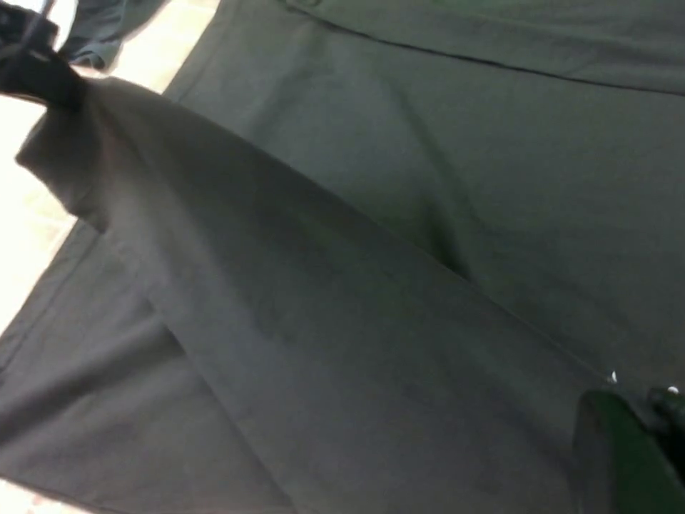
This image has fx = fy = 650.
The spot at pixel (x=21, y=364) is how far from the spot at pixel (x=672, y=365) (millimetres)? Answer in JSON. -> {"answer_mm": 448}
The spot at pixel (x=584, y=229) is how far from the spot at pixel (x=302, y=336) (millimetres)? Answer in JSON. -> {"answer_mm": 203}
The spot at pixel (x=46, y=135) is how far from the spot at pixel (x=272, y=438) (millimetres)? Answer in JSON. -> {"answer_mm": 246}
